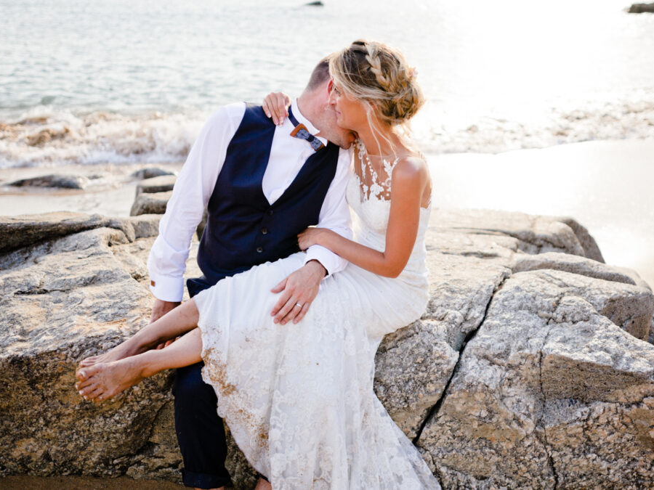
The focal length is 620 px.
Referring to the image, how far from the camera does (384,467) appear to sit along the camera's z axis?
267 centimetres

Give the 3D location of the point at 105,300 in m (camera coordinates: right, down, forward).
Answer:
(-1.16, 0.29, 3.29)

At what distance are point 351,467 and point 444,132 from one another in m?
10.1

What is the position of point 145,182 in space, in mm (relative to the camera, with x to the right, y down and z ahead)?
(-1897, -655, 6534)

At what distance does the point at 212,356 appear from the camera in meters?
2.63

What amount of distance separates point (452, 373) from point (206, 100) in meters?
13.9

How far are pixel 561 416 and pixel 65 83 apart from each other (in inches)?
664

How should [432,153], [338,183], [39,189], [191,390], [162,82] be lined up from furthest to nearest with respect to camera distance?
1. [162,82]
2. [432,153]
3. [39,189]
4. [338,183]
5. [191,390]

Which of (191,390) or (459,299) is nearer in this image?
(191,390)

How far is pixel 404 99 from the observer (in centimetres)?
277

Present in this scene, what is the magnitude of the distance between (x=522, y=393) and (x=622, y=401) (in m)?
0.42

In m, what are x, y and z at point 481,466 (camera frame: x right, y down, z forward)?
(0.71, 1.02, 2.80)

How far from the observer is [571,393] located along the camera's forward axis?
276 centimetres

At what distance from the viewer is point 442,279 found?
3.53m

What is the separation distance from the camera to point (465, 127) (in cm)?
1230

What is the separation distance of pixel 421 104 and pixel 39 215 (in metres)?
2.80

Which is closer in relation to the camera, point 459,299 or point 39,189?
point 459,299

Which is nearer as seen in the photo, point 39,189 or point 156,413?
point 156,413

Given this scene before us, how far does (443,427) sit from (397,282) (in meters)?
0.71

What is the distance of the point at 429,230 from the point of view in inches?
194

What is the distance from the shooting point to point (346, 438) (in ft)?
8.71

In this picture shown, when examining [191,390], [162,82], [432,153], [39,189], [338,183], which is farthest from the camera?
[162,82]

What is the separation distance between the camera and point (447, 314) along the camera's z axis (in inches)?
124
